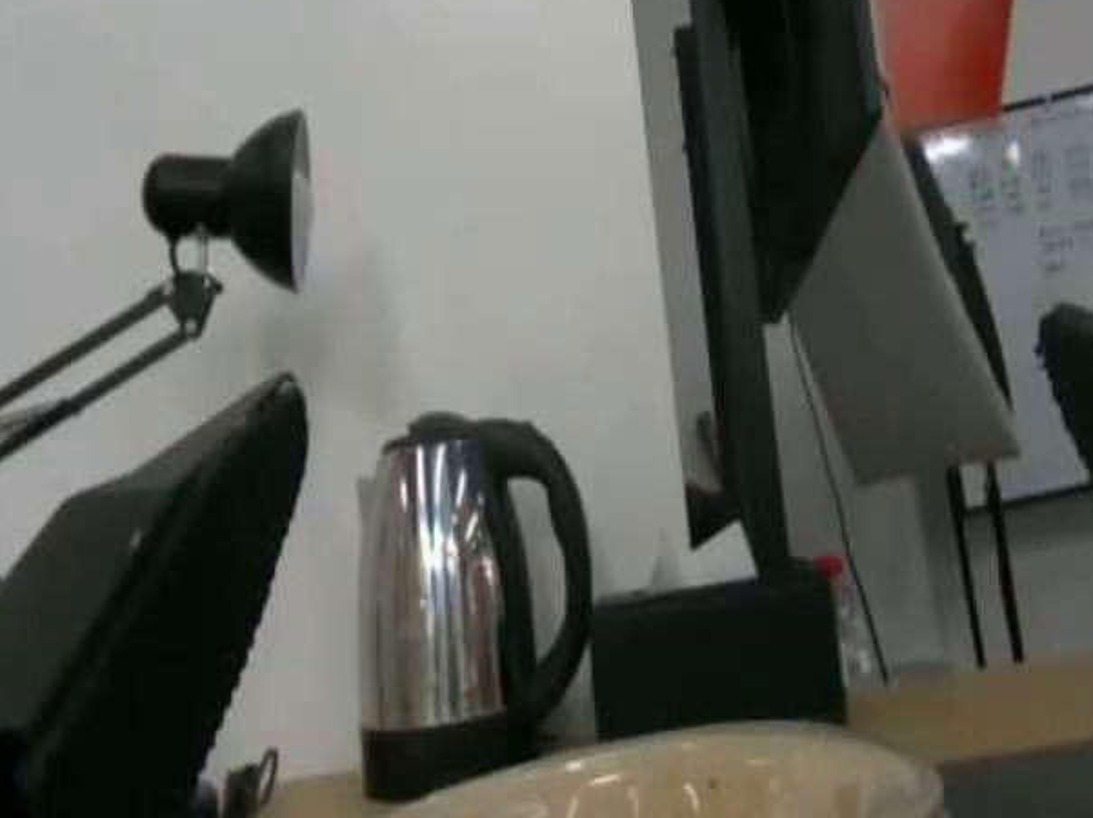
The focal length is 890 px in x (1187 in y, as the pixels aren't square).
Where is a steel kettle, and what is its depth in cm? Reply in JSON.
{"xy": [459, 691], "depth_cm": 71.4}
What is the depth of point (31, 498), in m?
0.900
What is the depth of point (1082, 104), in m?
2.760
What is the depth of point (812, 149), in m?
0.948
